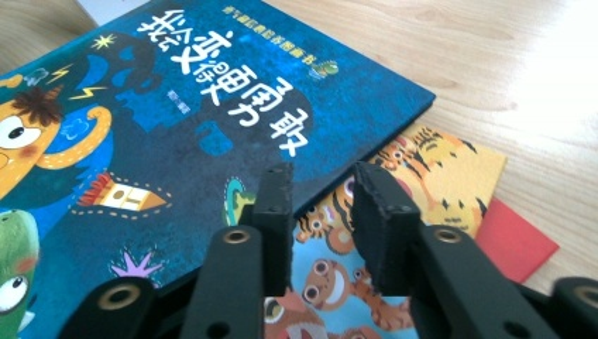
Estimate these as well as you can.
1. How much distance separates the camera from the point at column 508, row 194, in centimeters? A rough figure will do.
roughly 14 centimeters
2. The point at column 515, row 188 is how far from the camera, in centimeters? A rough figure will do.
roughly 14 centimeters
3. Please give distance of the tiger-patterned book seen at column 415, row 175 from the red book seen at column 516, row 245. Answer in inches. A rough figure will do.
roughly 2 inches
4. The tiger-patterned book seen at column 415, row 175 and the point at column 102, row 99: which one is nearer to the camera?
the tiger-patterned book seen at column 415, row 175
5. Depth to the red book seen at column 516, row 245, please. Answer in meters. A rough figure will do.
roughly 0.12 meters
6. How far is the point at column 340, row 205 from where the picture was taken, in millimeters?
roughly 126 millimeters
